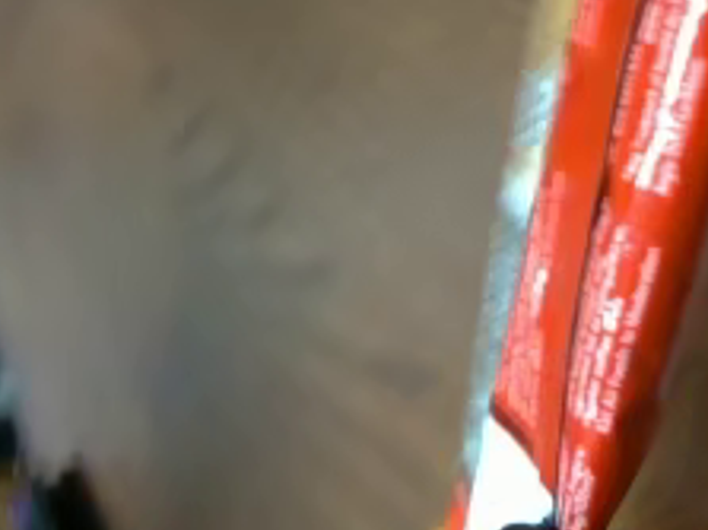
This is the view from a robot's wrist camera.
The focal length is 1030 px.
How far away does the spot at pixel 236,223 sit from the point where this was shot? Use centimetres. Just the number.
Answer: 30.4
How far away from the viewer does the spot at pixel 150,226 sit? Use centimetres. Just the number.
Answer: 37.7
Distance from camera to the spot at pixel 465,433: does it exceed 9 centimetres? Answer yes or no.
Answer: yes
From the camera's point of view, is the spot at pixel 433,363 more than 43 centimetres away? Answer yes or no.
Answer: no
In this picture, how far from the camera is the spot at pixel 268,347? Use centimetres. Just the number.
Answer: 29.0
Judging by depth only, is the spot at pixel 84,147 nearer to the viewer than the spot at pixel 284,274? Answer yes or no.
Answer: no
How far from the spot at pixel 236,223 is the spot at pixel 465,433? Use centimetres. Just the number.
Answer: 12.3
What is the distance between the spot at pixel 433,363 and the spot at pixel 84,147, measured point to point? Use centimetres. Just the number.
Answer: 27.6
